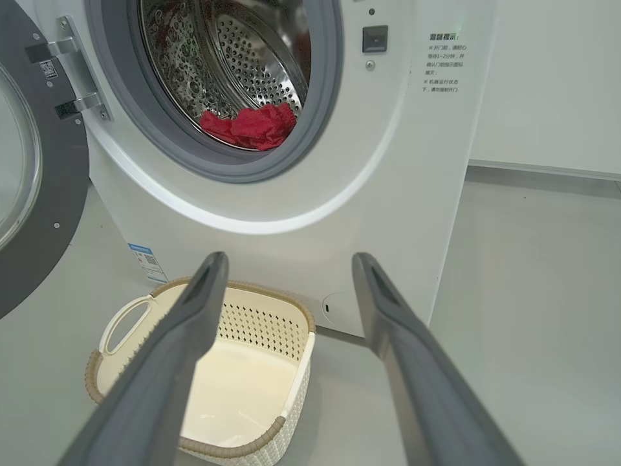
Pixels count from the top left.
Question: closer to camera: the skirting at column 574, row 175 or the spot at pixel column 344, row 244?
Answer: the spot at pixel column 344, row 244

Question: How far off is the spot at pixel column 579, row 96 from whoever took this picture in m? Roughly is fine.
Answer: 0.74 meters

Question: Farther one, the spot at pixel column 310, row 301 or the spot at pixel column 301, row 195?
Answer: the spot at pixel column 310, row 301

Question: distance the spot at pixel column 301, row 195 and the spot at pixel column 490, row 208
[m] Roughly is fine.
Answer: 0.65 meters

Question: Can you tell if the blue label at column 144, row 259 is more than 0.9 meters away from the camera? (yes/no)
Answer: no

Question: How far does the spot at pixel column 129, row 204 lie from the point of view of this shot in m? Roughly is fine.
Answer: 0.52 meters

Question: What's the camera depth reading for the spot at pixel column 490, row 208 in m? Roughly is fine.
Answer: 0.86 meters

